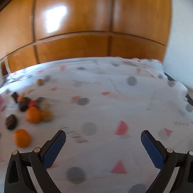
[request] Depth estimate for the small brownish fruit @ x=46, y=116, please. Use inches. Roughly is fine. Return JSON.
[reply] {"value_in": 6}
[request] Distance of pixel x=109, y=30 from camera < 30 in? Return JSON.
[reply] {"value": true}
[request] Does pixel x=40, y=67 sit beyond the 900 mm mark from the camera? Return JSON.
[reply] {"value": false}
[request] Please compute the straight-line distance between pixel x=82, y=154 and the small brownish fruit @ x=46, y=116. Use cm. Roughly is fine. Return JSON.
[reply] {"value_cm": 10}
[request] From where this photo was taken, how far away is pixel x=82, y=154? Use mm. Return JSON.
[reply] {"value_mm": 123}
